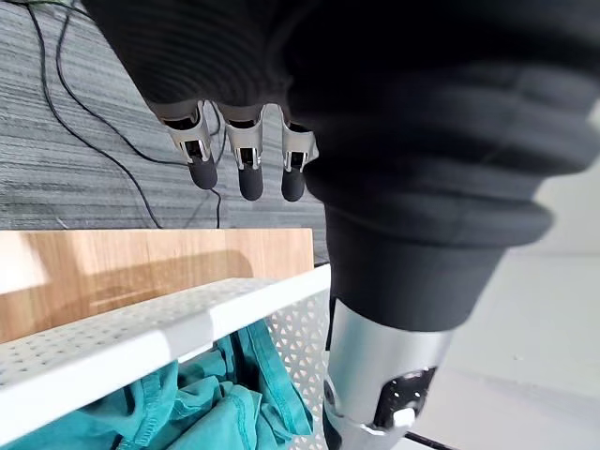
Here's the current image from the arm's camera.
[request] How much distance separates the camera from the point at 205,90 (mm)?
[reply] It's 81 mm away.
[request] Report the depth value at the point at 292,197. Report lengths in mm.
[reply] Its depth is about 196 mm.
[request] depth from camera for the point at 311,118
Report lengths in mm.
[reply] The camera is 62 mm from the point at 311,118.
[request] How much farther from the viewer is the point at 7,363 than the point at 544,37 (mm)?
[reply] That's about 47 mm.
